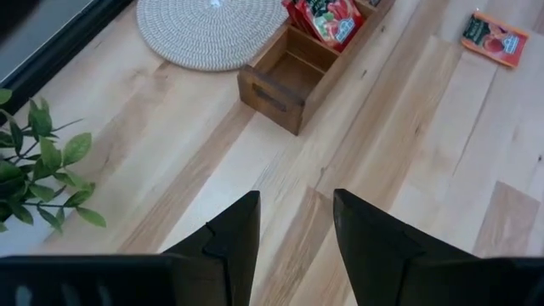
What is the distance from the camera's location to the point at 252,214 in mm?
86

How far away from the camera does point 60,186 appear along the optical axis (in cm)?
20.6

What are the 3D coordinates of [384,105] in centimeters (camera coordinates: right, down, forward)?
(12.9, -5.8, 31.9)

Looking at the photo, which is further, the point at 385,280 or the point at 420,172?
the point at 420,172

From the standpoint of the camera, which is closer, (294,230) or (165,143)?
(294,230)

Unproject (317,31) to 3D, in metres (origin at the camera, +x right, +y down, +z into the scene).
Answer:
(0.045, -0.127, 0.282)

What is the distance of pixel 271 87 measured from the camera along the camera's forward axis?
252mm

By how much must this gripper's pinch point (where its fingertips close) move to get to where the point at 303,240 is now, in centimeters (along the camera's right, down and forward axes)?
(2.0, 6.3, 15.9)

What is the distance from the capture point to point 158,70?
32.4 centimetres

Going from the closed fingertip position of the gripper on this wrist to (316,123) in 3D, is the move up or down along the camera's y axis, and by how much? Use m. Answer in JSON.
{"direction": "up", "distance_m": 0.055}

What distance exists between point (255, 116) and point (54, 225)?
8.00 inches

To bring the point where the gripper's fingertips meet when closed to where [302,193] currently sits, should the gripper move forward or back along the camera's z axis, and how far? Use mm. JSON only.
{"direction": "forward", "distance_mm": 174}

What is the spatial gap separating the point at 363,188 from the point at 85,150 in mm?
253

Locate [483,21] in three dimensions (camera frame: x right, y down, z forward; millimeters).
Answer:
(277, -177, 360)

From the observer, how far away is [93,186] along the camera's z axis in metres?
0.21

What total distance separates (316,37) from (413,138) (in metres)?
0.15

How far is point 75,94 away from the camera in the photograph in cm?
31.1

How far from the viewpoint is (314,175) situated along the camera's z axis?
29.0 cm

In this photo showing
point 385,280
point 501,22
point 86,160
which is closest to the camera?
point 385,280

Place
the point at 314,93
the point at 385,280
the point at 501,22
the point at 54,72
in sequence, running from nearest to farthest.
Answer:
the point at 385,280, the point at 314,93, the point at 54,72, the point at 501,22

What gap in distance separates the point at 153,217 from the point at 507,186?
37.1 centimetres

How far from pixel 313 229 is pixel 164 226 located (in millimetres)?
146

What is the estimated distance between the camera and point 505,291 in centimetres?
3.6

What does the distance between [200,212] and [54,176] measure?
0.12 m

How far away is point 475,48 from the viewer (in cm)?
34.6

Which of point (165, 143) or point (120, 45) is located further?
point (120, 45)

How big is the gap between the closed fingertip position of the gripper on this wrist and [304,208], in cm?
17.4
